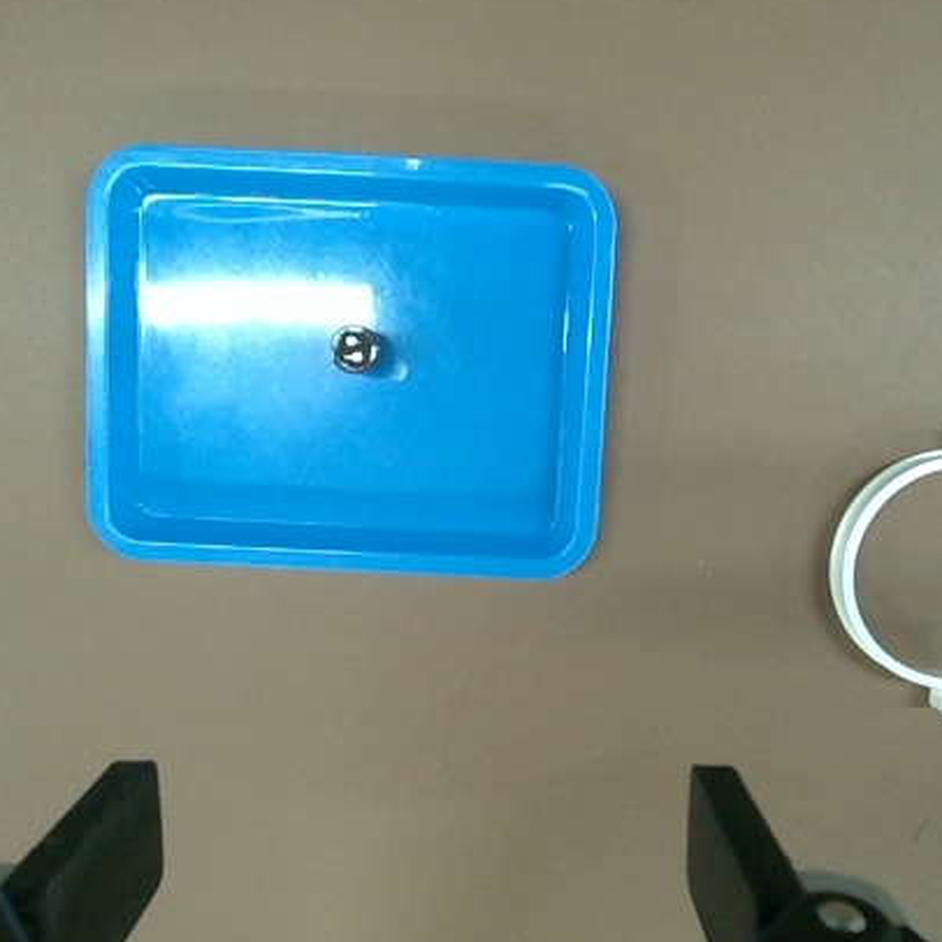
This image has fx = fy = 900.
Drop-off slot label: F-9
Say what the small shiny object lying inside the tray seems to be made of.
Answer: It seems to be made of polished metal.
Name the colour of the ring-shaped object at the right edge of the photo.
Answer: The ring-shaped object is white.
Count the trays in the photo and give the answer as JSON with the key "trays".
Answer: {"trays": 1}
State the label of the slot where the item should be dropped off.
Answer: The item should be dropped off at slot F-9.
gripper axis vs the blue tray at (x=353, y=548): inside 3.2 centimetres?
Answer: no
